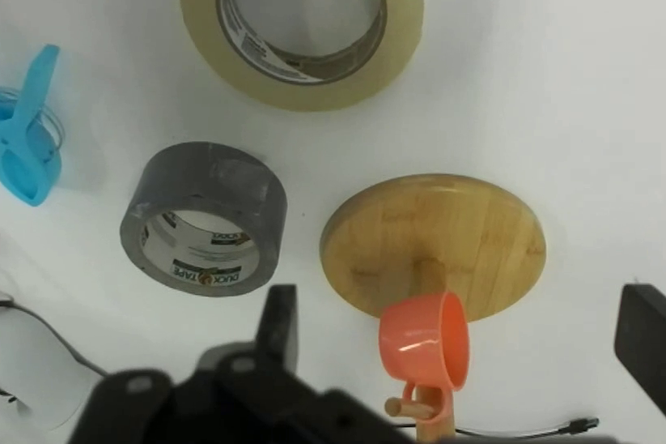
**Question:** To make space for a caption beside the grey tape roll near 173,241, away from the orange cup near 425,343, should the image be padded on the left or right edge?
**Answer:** left

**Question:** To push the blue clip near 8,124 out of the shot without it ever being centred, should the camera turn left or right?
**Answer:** right

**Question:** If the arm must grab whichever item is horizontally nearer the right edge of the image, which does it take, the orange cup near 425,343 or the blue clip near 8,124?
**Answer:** the orange cup

